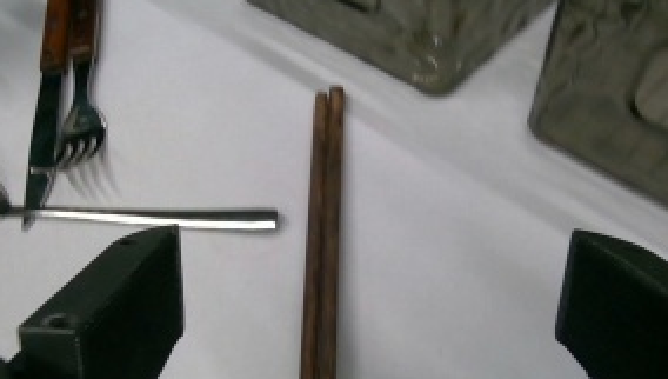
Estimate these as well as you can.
1. What is the direct line distance between point x=499, y=116 and point x=29, y=269 in millimetres?
~210 millimeters
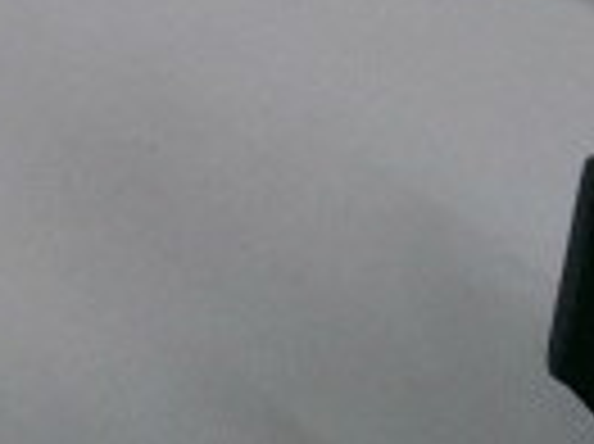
2. What is the direct line distance between point x=337, y=323 and point x=92, y=419 in millimetres?
~36 millimeters
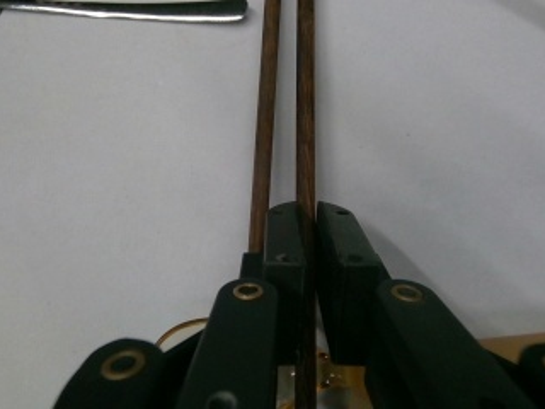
3. What is the direct line distance between point x=46, y=268 and point x=225, y=138 in millimetres?
~74 millimeters
